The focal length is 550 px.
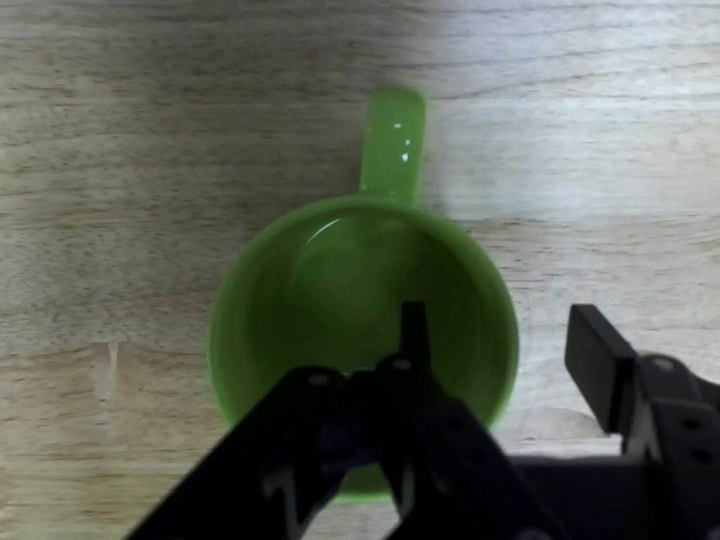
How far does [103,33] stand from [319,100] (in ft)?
0.301

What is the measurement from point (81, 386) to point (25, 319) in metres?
0.038

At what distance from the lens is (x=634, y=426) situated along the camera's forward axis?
0.384 ft

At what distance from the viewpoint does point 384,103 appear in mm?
223

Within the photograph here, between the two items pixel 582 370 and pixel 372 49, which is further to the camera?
pixel 372 49

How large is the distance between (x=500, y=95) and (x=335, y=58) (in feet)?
0.233

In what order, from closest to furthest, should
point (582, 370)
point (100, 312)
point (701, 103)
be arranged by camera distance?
1. point (582, 370)
2. point (701, 103)
3. point (100, 312)

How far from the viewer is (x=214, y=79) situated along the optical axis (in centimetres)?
23.5

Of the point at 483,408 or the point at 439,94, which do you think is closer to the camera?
the point at 483,408

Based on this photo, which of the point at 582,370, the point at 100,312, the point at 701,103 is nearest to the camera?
the point at 582,370

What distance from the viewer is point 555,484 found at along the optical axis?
0.088 meters

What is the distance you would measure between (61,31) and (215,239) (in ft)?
0.341

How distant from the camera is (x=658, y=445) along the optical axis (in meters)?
0.089

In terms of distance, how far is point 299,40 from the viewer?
23.1cm

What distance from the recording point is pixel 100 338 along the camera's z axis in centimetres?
25.4

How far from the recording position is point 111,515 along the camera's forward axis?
265 millimetres

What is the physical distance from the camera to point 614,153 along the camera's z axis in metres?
0.230

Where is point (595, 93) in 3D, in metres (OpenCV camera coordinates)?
(0.100, -0.075, 0.227)

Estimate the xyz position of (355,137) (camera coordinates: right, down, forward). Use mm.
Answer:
(-2, -57, 236)

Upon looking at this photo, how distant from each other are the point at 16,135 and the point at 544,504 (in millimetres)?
255

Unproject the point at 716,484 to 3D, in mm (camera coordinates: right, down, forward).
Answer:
(52, 31, 77)

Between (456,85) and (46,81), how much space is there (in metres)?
0.170

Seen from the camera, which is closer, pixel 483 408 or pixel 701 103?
pixel 483 408
